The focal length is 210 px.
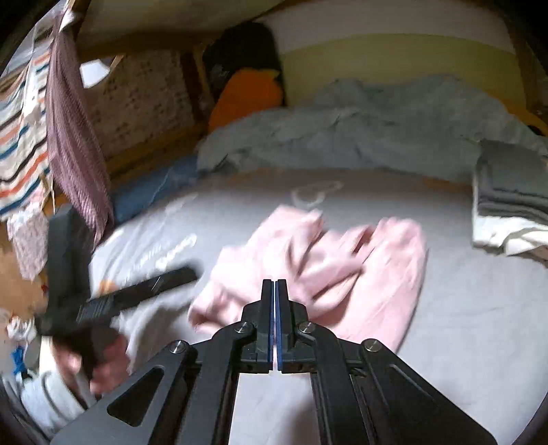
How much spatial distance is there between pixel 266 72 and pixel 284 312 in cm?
121.0

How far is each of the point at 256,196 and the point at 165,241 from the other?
0.798 feet

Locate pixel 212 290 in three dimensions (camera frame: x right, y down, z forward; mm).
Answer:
(-62, 60, 200)

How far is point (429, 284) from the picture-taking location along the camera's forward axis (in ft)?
0.585

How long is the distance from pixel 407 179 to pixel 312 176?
10.33 inches

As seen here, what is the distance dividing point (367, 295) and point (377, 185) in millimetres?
340

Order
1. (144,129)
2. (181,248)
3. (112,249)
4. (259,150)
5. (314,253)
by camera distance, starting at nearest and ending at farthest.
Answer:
1. (314,253)
2. (181,248)
3. (112,249)
4. (259,150)
5. (144,129)

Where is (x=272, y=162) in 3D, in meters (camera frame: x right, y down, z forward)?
(-0.005, -0.242, 0.714)

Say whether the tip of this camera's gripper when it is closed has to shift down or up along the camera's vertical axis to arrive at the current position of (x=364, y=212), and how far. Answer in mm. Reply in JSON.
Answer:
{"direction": "up", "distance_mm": 70}

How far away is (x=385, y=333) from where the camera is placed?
0.446ft

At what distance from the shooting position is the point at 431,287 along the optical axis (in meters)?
0.174

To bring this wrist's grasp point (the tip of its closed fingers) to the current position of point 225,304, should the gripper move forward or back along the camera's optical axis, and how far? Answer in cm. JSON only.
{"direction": "forward", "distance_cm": 6.0}

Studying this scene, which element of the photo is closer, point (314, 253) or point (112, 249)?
point (314, 253)

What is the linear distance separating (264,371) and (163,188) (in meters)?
0.811

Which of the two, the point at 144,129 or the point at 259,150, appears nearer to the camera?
the point at 259,150

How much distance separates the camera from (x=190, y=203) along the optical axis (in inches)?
23.28

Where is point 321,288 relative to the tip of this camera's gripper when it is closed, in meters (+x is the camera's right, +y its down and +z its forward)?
(0.038, 0.011, 0.036)

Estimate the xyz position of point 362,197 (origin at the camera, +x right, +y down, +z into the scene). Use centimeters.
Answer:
(17.8, -6.7, 39.3)

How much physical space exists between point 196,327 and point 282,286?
0.512ft

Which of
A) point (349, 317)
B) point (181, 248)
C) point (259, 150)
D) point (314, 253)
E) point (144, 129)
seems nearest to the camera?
point (349, 317)

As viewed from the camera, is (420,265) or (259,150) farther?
(259,150)

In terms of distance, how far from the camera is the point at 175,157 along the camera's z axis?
108.0cm

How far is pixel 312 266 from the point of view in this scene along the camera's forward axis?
176 mm

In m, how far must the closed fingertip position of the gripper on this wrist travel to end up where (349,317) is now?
0.074

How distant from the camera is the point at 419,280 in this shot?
167mm

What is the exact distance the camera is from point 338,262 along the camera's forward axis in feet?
0.558

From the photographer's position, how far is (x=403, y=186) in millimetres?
387
